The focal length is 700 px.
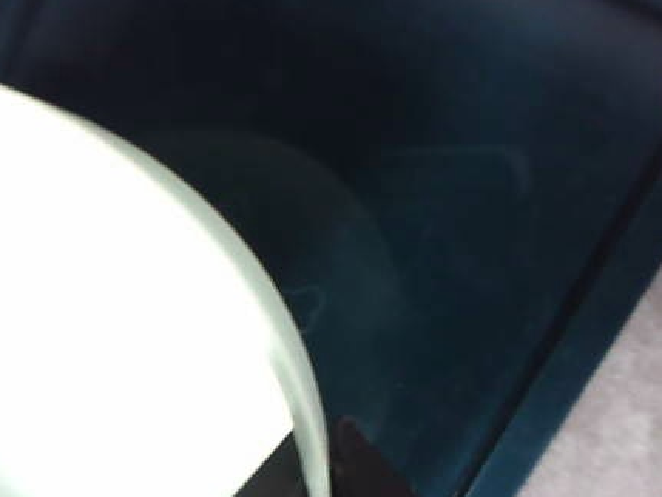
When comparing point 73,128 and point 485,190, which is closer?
point 73,128

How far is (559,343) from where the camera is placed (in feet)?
0.484

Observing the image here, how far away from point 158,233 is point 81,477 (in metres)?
0.060

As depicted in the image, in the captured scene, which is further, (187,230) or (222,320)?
(222,320)

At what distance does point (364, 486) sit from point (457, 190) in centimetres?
7.3

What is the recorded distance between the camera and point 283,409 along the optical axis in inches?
4.90

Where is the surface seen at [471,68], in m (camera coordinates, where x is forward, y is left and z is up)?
(0.146, -0.029, 0.037)

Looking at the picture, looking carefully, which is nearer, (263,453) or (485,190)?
(263,453)

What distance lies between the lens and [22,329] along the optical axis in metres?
0.143

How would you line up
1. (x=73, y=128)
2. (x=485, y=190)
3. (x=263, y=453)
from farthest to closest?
(x=485, y=190), (x=263, y=453), (x=73, y=128)

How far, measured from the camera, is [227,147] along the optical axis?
0.157 meters

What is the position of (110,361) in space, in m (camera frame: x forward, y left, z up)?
(0.143, 0.046, -0.023)

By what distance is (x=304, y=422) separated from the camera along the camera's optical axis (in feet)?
0.326

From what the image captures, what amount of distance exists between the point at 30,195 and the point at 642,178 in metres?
0.118

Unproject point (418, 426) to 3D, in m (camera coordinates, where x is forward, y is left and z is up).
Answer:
(0.154, -0.020, -0.040)

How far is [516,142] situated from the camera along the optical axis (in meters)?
0.146

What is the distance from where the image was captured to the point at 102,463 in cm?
14.7

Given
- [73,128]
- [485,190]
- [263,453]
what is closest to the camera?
[73,128]

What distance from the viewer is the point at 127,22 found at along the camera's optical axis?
15.8 centimetres

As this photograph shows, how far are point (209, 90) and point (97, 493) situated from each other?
0.091 meters

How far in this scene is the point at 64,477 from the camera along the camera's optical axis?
14.8 cm

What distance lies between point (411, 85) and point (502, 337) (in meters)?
0.057

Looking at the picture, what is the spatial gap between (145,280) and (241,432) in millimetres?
34
